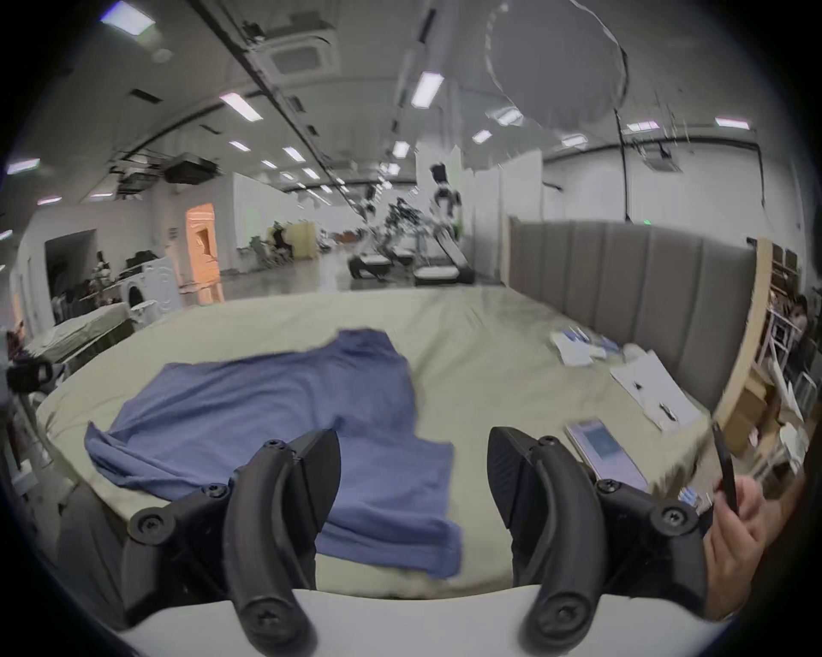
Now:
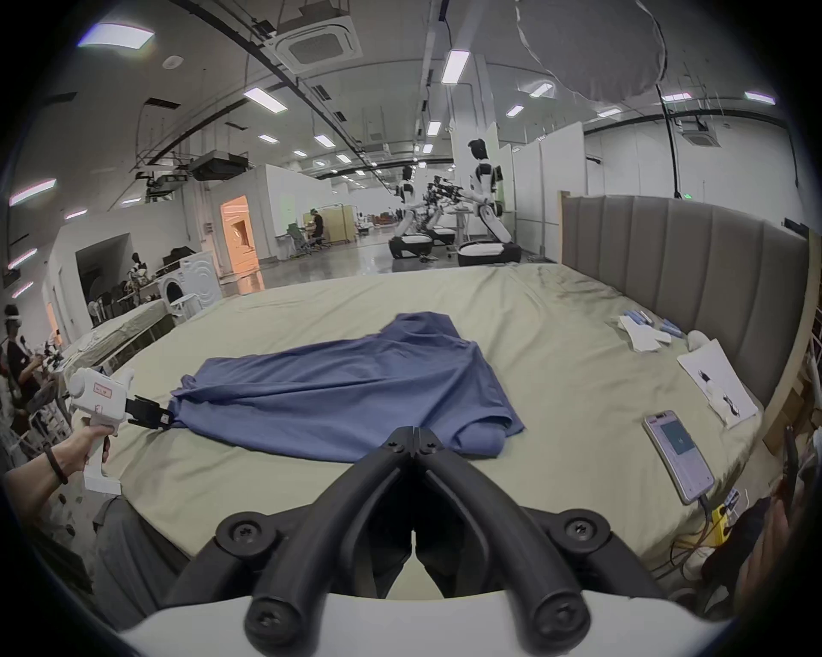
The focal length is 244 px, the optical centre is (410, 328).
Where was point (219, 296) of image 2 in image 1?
[178, 305]
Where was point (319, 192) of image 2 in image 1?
[285, 205]
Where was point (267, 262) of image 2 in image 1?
[228, 274]
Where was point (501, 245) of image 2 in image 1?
[456, 268]
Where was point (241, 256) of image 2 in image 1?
[203, 265]
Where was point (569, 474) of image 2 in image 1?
[483, 473]
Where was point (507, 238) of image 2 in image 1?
[462, 261]
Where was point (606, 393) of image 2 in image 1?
[529, 402]
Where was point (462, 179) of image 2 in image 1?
[421, 202]
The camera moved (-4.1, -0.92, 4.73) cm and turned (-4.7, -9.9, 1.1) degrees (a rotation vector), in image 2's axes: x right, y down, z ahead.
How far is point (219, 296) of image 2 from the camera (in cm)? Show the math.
In image 1: (178, 305)
Lens distortion: too large to triangulate
Depth by eye: about 243.3 cm
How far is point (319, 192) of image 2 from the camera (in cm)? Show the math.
In image 1: (285, 205)
Lens distortion: too large to triangulate
Depth by eye: about 688.6 cm
